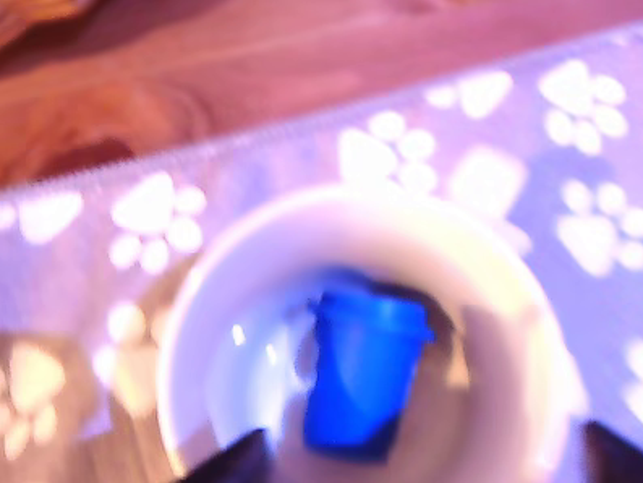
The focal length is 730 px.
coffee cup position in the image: (512, 391)
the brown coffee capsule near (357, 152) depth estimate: no brown coffee capsule visible
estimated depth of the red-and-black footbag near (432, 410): no red-and-black footbag in this image
